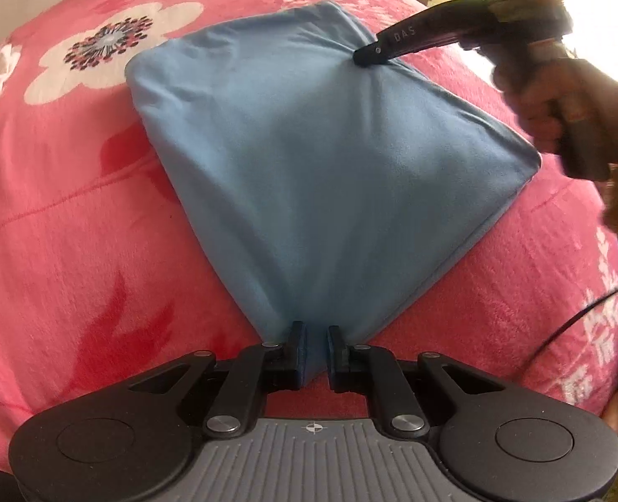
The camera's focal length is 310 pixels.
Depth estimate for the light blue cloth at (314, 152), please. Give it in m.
Around 0.179 meters
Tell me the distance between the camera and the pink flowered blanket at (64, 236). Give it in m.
Around 0.157 meters
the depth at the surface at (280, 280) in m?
Around 0.156 meters
